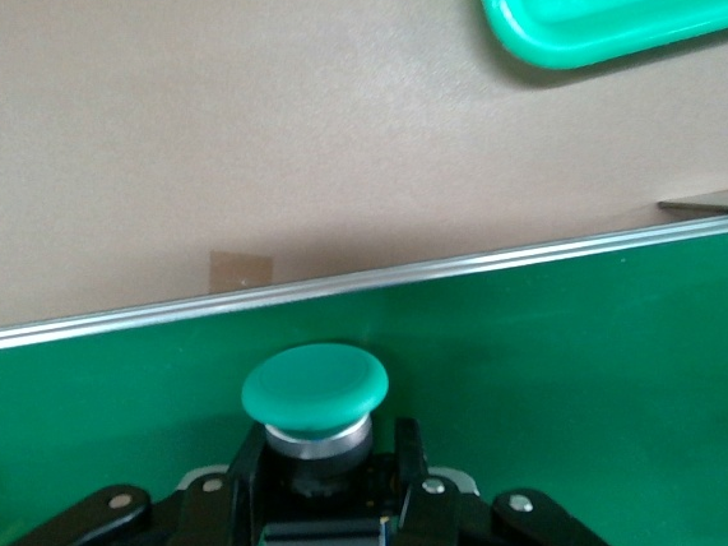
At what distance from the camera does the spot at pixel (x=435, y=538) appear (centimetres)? approximately 9.2 cm
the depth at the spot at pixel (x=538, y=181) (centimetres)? approximately 21.3 cm
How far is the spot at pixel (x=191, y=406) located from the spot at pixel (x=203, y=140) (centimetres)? approximately 11.7 cm
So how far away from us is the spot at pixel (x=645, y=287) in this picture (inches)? approximately 5.8 in
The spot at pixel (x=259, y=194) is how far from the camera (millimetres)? approximately 221 mm
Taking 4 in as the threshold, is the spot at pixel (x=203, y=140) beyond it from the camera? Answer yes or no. yes
